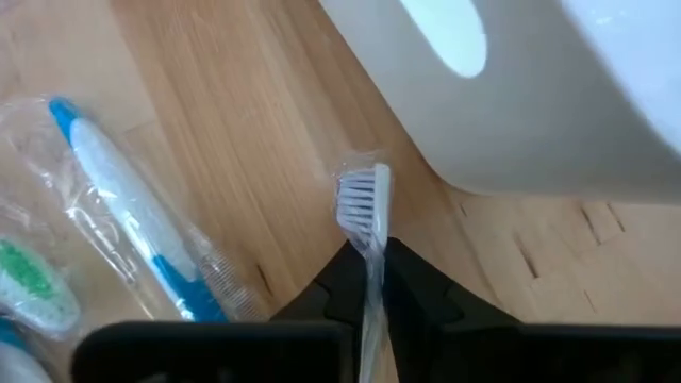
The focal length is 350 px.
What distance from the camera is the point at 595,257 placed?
11.9 centimetres

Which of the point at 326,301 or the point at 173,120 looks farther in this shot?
the point at 173,120

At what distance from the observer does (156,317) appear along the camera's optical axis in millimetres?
109

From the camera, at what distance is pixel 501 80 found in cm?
5.5

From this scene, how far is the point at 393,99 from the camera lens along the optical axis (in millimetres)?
111

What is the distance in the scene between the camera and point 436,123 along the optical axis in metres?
0.090

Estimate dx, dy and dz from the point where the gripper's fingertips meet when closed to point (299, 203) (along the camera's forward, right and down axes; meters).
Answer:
(0.006, -0.024, -0.015)

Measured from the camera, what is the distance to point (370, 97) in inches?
4.73

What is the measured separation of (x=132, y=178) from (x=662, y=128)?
0.127m

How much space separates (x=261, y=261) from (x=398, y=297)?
5.0 cm

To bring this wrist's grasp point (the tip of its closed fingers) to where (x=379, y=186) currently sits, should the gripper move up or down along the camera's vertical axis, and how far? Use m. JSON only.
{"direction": "up", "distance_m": 0.021}

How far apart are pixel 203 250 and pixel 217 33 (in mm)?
74

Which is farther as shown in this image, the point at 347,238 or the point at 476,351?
the point at 347,238

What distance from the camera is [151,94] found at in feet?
0.380

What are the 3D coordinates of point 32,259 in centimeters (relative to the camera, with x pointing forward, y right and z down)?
(9.9, -8.9, 1.9)

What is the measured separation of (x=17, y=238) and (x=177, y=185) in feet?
0.166

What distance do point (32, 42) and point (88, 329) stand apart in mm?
97

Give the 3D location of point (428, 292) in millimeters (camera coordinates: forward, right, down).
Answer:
(70, 18, 20)

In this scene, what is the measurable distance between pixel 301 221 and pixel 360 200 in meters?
0.022

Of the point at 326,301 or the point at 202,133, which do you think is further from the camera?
the point at 202,133

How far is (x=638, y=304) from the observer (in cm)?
11.9

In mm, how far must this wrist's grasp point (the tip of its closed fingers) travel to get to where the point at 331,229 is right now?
16

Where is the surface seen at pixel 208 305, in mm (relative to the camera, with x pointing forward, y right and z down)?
(109, -42, 35)

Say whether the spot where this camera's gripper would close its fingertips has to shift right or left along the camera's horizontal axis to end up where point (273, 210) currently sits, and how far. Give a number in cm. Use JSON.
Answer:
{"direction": "left", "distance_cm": 3.3}

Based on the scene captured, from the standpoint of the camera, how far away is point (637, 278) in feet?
0.392
